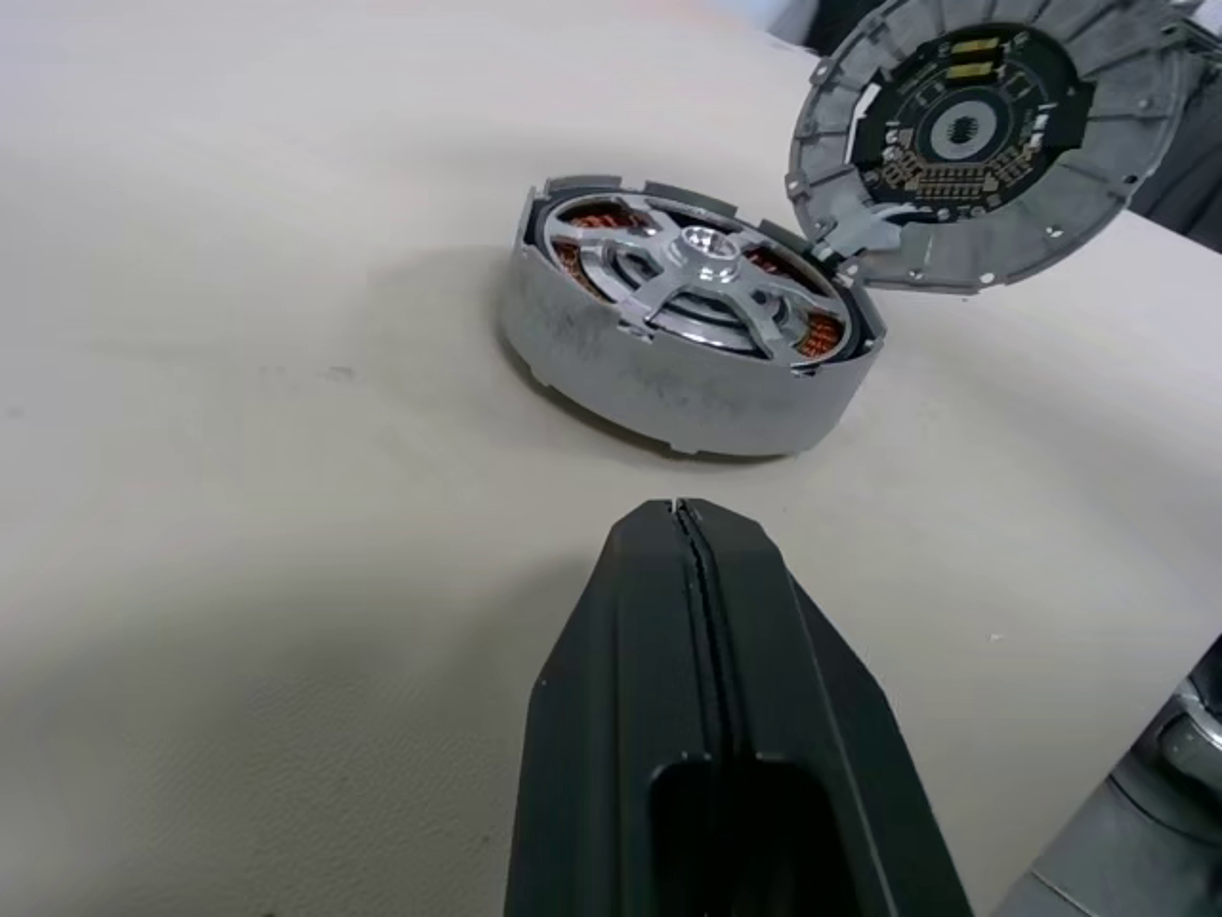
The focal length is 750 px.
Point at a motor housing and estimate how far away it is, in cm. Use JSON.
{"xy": [669, 392], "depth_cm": 15.7}
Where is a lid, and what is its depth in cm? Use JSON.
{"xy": [974, 125], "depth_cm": 17.3}
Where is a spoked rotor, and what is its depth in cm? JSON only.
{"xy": [697, 287], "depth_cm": 17.1}
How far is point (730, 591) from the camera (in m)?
0.071
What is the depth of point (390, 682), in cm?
10.4
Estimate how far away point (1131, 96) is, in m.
0.152
